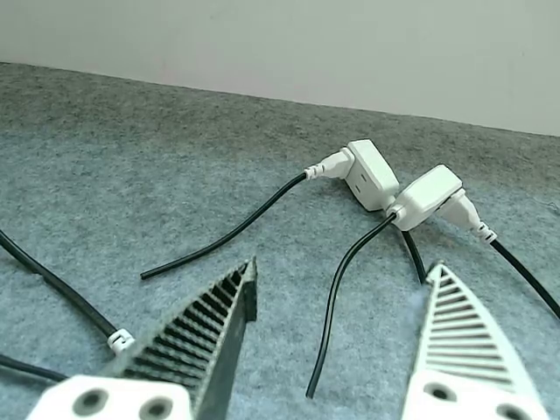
- Is the camera closer to the point at column 320, row 328 than to the point at column 458, row 224? Answer yes or no.
= Yes
- So how far away from us is the point at column 293, row 267 in this picture? Report lengths in metres. Number only.
= 0.236
- For this image, is the point at column 195, row 126 less than 0.7 m away from the camera? Answer yes or no.
= Yes
- What distance is there between the point at column 343, row 298 and the point at column 195, row 126? Report lengths in metres. Number only.
= 0.198
